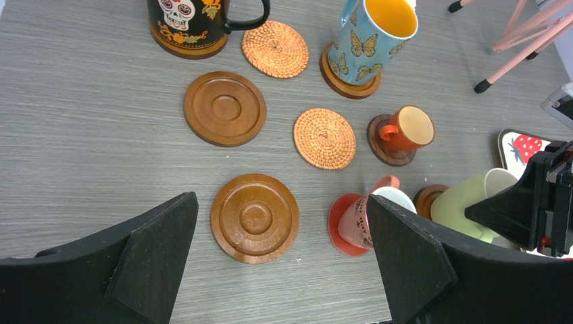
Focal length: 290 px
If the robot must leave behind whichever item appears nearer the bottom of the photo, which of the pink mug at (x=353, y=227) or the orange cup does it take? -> the orange cup
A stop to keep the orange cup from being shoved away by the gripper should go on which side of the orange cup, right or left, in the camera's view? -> right
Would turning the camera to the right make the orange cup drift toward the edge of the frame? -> no
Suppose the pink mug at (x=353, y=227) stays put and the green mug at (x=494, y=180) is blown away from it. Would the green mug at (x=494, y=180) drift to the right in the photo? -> yes
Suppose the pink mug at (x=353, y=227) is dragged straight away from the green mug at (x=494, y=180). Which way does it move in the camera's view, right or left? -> left
